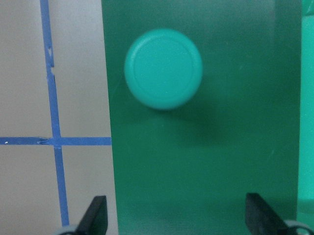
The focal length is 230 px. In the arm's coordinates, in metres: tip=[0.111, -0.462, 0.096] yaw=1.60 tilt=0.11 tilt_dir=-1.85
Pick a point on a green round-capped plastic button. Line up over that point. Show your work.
Green round-capped plastic button: at (162, 69)
Spot straight below the gripper: (176, 183)
Error right in the picture: about -0.005 m
Error up in the picture: about 0.089 m
Picture right, in the arm's axes = (cos(yaw), sin(yaw)) = (cos(1.60), sin(1.60)) = (-0.029, 1.000)
Picture up, in the arm's axes = (-sin(yaw), cos(yaw)) = (-1.000, -0.029)
Move = error right * picture right + error up * picture up = -0.005 * (-0.029, 1.000) + 0.089 * (-1.000, -0.029) = (-0.089, -0.008) m
Goal = tip + move = (0.111, -0.462) + (-0.089, -0.008) = (0.022, -0.470) m
Distance to move = sqrt((-0.089)^2 + (-0.008)^2) = 0.089 m
Lined up already (within 0.02 m)? 0.089 >= 0.02, so no
